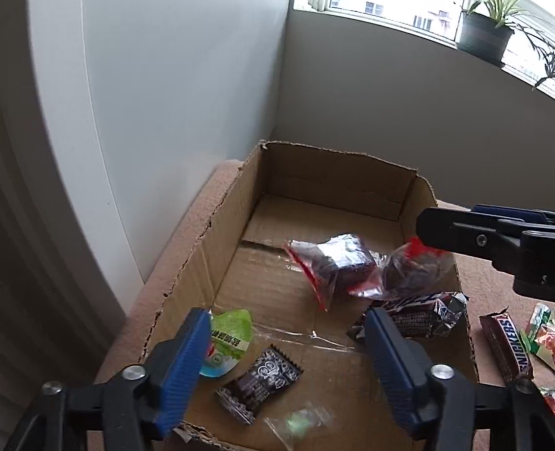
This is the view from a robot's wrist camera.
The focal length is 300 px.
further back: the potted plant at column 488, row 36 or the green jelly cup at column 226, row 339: The potted plant.
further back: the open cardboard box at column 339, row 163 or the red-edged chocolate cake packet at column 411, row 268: The open cardboard box.
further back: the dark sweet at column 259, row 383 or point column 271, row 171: Point column 271, row 171.
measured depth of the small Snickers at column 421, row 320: 0.156 m.
